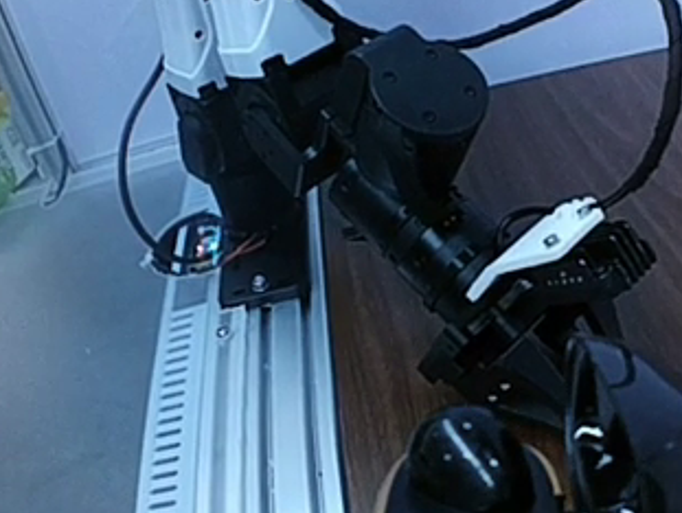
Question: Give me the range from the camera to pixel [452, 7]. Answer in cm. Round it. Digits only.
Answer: 72

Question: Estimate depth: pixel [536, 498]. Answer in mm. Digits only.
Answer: 83

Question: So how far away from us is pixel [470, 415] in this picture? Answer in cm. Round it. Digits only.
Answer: 9

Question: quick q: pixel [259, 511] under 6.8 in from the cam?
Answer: no

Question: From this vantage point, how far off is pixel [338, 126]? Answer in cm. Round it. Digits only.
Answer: 38

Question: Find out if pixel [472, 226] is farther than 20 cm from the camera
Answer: yes

